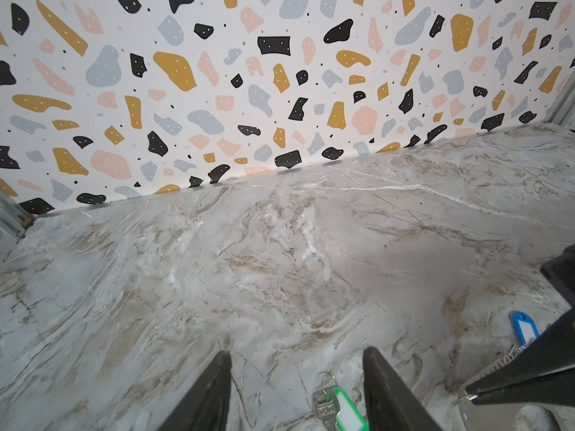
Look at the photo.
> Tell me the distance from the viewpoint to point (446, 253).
Close to 33.3 cm.
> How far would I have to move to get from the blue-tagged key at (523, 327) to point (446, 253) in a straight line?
Looks like 11.0 cm.
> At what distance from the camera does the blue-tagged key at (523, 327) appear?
Roughly 25.0 cm.
